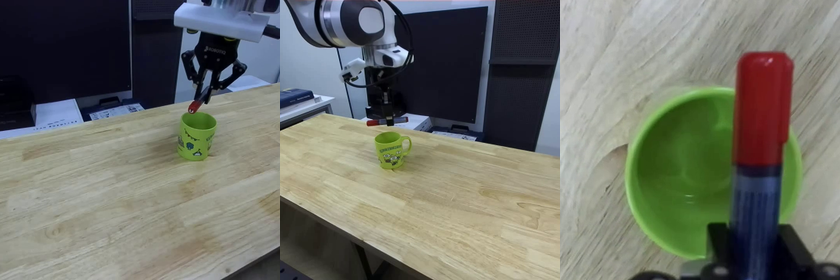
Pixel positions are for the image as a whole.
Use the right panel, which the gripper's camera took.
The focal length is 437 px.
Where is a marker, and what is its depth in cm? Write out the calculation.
Location: (764, 108)
Edges: (733, 184), (780, 187)
Size in pixels = √((780 − 733)² + (187 − 184)²) = 47 px
Physical size ≈ 1.6 cm
Distance = focal length × physical size ÷ size in pixels = 437 × 1.6 ÷ 47 = 14.9 cm
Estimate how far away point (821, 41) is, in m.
0.283
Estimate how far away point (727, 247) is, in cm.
14.7
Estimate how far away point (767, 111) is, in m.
0.144
